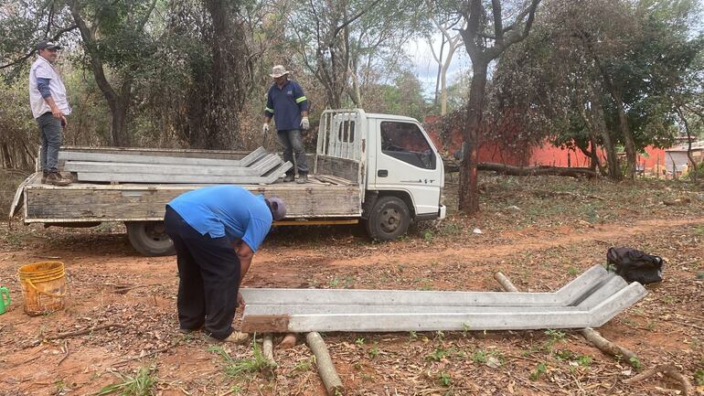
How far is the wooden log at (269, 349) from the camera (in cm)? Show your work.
Opposite edges: (267, 333), (270, 364)
Real span ~ 23.4 cm
Span in the image = sqrt((270 - 267)**2 + (364 - 333)**2) = 31 px
Focal length ~ 490 px
Depth = focal length * real span / span in the image = 490 * 23.4 / 31 = 369.9 cm
